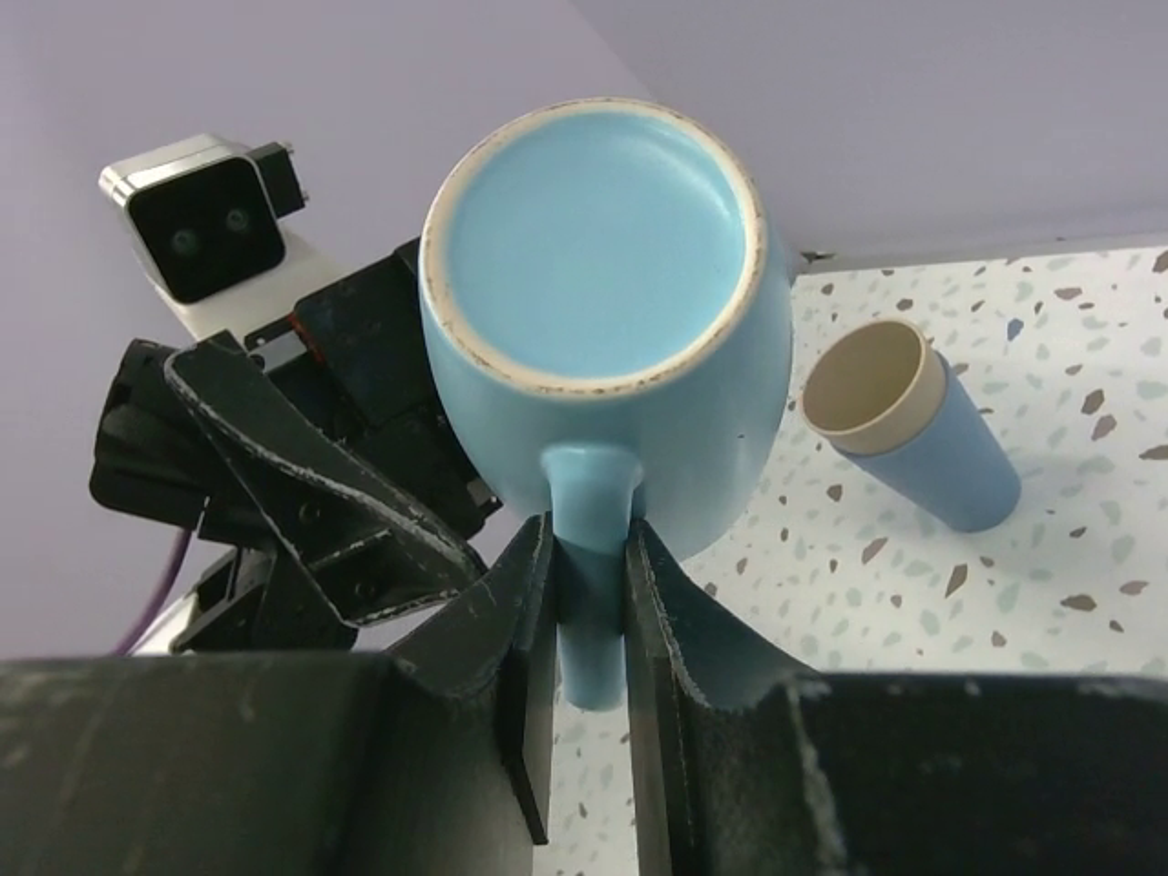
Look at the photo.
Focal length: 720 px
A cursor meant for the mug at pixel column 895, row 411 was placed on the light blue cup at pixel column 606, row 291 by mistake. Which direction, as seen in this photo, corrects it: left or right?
right
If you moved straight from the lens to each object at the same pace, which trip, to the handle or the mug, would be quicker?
the handle
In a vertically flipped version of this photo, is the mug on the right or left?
right
